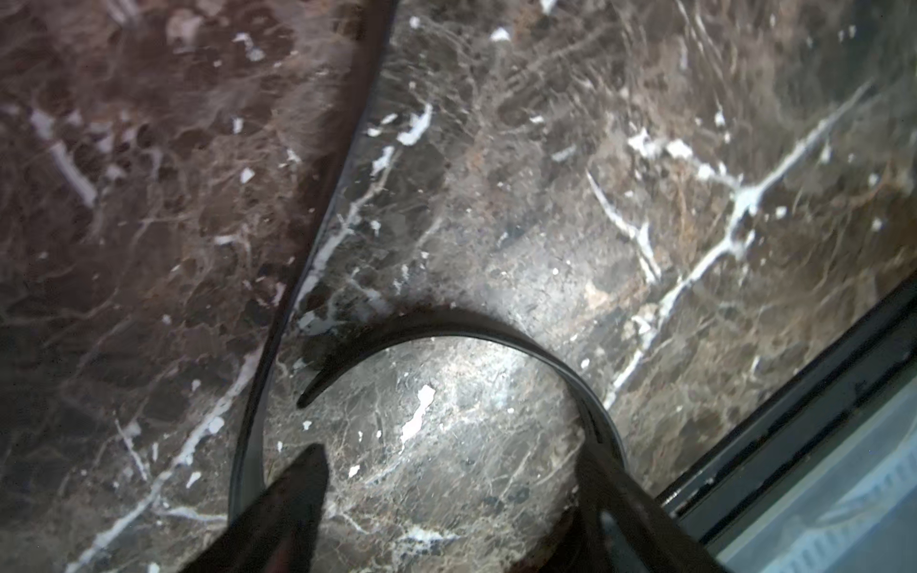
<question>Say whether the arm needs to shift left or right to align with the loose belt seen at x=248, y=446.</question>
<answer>left</answer>
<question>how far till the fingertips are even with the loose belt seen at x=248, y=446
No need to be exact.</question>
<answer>roughly 0.04 m</answer>
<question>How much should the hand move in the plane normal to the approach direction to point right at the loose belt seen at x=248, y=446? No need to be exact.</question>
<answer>left by 0.10 m, down by 0.05 m</answer>
